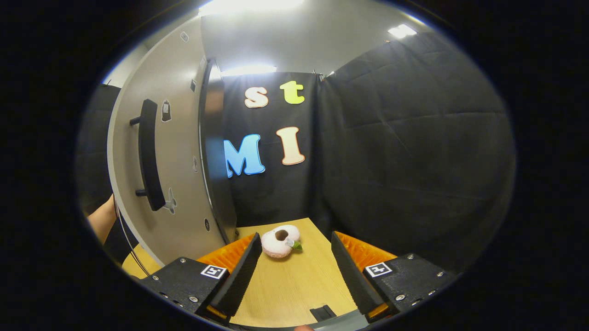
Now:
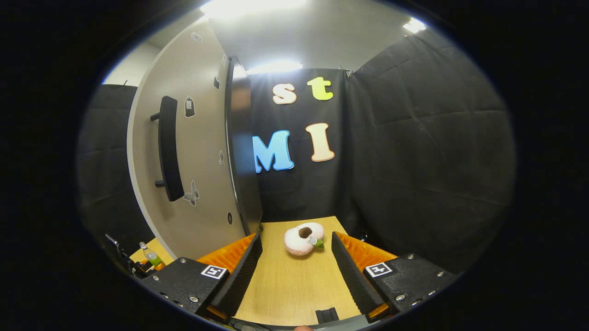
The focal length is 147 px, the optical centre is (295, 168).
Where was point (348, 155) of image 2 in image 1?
[318, 158]
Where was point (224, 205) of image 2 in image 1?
[201, 212]
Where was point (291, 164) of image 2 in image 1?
[262, 168]
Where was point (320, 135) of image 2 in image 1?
[291, 139]
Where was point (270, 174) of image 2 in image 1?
[241, 178]
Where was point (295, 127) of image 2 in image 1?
[265, 130]
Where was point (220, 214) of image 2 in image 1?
[197, 221]
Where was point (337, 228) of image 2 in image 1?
[313, 229]
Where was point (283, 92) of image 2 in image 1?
[255, 95]
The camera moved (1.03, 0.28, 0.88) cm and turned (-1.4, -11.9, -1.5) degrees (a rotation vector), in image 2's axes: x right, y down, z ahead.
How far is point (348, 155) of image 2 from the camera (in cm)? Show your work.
Match in image 1: (318, 158)
Lens distortion: small
With the camera's turn undone = (318, 158) rotated by (1.4, 11.9, 1.5) degrees = (351, 155)
Shift in x = 351 − 348 = 3 px, too small to triangulate
Depth ≈ 102.9 cm
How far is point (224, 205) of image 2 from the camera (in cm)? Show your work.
Match in image 1: (201, 212)
Lens distortion: too large to triangulate
Depth ≈ 35.1 cm
